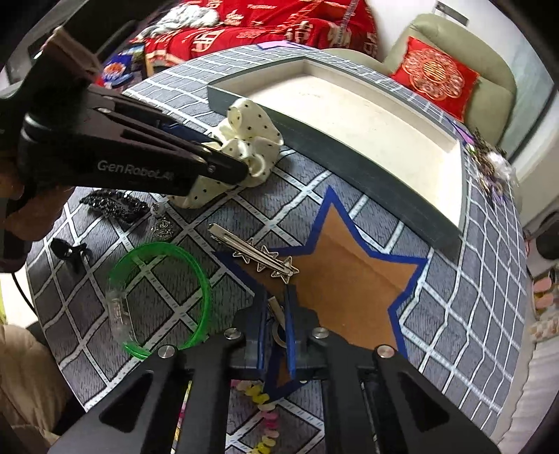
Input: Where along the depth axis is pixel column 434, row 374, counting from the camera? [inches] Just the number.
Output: 4.1
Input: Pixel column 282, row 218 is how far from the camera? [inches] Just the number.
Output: 6.1
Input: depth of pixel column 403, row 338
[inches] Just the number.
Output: 4.7
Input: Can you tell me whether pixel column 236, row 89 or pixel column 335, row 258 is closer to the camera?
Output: pixel column 335, row 258
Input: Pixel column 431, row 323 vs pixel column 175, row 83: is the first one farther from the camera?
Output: no
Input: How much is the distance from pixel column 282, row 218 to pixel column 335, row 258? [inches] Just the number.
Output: 1.9
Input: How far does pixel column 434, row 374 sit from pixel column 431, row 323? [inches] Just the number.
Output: 1.7
